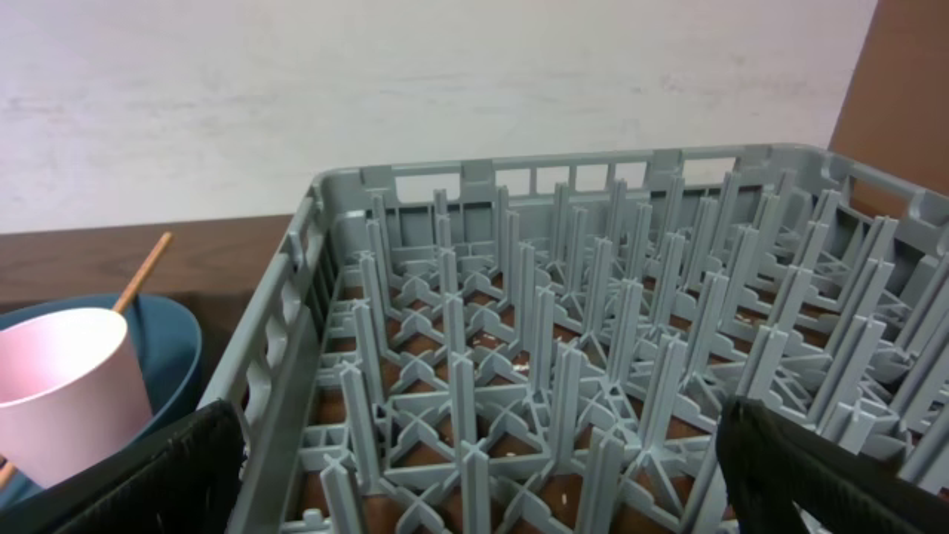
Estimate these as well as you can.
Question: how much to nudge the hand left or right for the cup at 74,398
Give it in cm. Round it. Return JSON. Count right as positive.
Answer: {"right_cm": -19}

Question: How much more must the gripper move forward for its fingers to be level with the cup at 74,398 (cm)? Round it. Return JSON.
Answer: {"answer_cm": 11}

